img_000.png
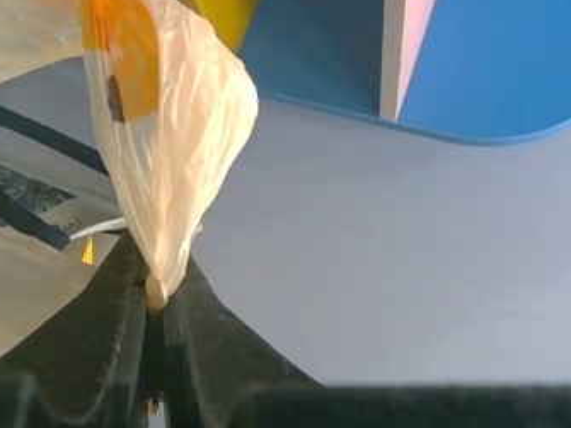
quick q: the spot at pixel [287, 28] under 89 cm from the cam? yes
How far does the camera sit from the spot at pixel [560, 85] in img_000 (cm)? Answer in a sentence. It's about 53.7 cm away.
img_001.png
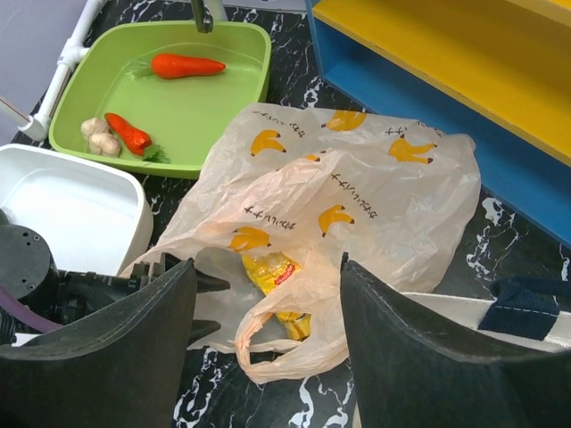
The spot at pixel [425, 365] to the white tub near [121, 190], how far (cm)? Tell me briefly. 60.7 cm or so.
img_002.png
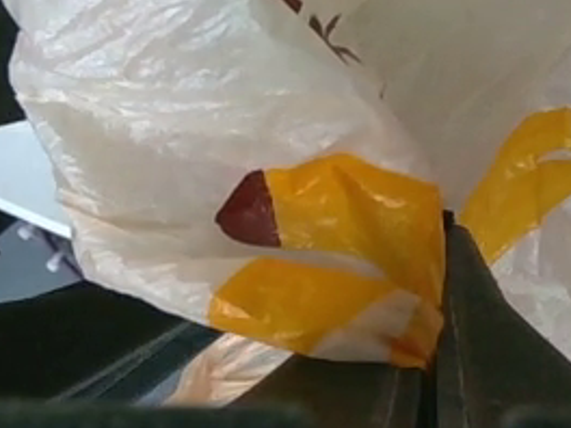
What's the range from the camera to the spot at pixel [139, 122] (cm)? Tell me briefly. Close to 10.7 cm.
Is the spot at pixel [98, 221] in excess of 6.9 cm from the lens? yes
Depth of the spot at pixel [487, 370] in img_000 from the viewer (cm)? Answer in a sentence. It's 67.7 cm away.
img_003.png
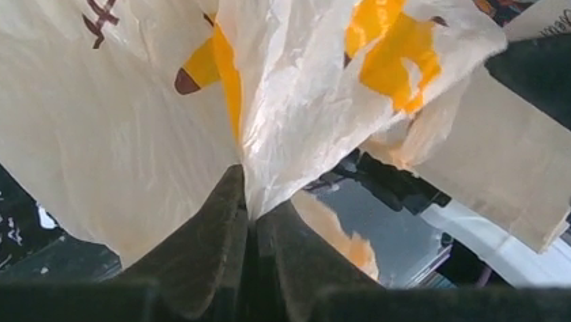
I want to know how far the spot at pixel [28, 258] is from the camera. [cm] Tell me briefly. Looks like 44.0 cm.
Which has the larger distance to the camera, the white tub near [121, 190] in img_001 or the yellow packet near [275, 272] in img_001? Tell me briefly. Looks like the white tub.
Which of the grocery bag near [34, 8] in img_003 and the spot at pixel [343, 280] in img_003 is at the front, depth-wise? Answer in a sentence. The spot at pixel [343, 280] in img_003 is closer.
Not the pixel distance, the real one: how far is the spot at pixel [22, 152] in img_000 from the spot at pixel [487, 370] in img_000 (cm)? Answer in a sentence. I'd say 43.7 cm.
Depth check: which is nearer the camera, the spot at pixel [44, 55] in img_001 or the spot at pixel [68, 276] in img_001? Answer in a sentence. Pretty sure it's the spot at pixel [68, 276] in img_001.
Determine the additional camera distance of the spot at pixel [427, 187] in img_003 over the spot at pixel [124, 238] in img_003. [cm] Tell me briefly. Roughly 33.9 cm.
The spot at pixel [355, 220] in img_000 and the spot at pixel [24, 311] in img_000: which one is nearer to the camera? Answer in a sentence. That would be the spot at pixel [24, 311] in img_000.
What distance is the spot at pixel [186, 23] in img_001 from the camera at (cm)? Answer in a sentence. The camera is 65.7 cm from the spot at pixel [186, 23] in img_001.
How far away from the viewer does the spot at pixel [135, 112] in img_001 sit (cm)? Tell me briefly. Somewhere near 70.2 cm.
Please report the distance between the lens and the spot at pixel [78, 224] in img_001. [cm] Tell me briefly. About 63.5 cm from the camera.
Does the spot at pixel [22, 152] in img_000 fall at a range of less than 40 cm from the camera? no
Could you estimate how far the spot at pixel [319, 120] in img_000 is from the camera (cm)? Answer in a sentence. The spot at pixel [319, 120] in img_000 sits about 69.1 cm away.
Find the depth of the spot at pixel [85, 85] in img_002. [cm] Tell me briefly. Depth: 10.9 cm.
